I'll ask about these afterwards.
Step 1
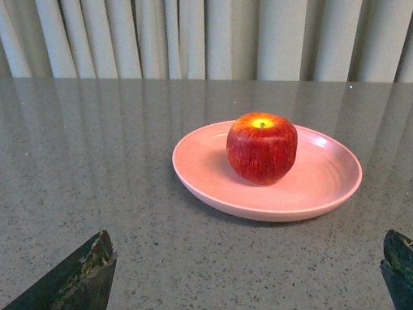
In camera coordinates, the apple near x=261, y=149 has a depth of 0.30 m.
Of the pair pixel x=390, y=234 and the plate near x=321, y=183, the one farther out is the plate near x=321, y=183.
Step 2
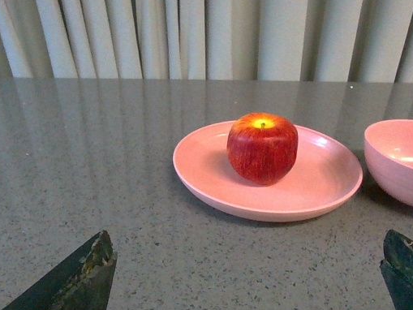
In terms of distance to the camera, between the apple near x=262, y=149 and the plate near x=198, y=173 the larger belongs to the plate.
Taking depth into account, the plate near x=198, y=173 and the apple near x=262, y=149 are 0.08 m apart.
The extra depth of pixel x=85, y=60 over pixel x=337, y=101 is 0.11 m.
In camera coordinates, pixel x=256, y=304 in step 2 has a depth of 0.21 m.
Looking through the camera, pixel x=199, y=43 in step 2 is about 0.68 m away.
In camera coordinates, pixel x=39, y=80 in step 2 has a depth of 0.71 m.
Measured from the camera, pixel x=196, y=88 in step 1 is 0.67 m away.
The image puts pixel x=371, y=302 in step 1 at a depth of 0.21 m.
